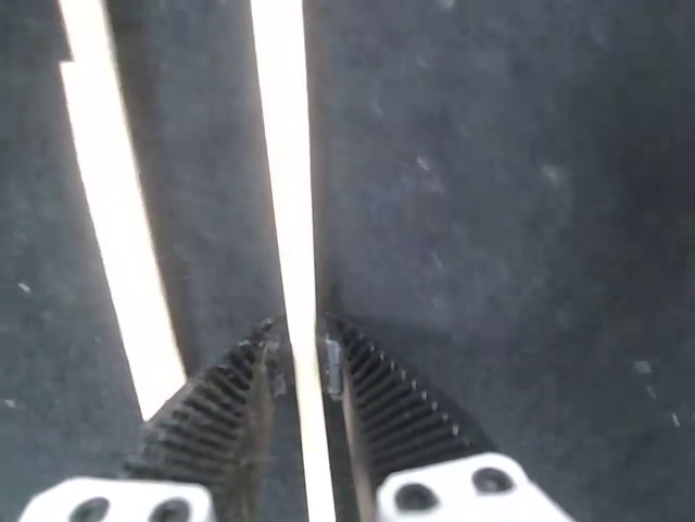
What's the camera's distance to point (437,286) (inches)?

4.8 in.

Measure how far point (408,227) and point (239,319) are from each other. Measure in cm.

I get 4.8 cm.

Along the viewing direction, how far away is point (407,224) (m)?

I'd estimate 0.115 m.

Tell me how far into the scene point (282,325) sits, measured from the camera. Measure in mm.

Approximately 120 mm.

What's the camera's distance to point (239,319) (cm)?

It's 12.4 cm away.

